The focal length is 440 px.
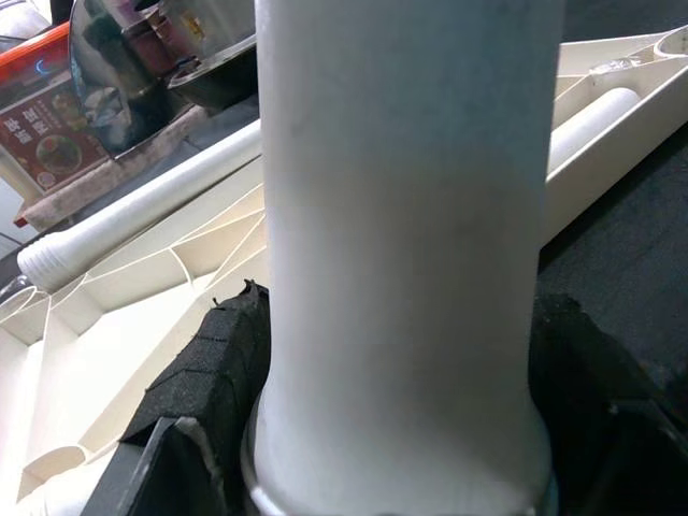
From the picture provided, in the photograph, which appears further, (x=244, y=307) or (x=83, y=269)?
(x=83, y=269)

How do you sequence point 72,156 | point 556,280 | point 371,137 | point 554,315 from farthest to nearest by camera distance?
point 72,156 > point 556,280 > point 554,315 > point 371,137

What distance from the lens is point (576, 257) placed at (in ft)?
0.694

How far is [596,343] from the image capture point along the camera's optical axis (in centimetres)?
7.1

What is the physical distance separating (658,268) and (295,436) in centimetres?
19.0

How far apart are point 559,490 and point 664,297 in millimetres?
146

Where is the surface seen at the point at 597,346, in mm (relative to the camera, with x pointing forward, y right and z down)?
(70, 40, 14)

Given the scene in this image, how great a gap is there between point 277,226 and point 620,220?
0.702 ft

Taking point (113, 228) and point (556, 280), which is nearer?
point (556, 280)

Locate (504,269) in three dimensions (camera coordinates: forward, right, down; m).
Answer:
(0.058, 0.021, 0.002)

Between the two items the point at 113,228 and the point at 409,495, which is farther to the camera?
the point at 113,228

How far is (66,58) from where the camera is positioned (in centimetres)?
92.8

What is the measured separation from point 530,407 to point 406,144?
0.045 m

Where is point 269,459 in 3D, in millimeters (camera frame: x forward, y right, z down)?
(64, -12, 30)

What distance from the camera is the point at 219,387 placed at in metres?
0.066

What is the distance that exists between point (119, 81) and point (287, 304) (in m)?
1.149

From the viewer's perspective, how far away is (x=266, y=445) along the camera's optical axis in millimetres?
65

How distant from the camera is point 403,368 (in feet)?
0.185

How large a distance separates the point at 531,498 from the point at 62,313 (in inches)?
16.07

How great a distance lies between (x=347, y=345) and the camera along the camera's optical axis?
0.057 meters

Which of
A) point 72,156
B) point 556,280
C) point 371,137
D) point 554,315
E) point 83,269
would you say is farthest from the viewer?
point 72,156

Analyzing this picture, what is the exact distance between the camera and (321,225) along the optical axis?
5.8 centimetres

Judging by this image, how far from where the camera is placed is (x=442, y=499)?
57 millimetres
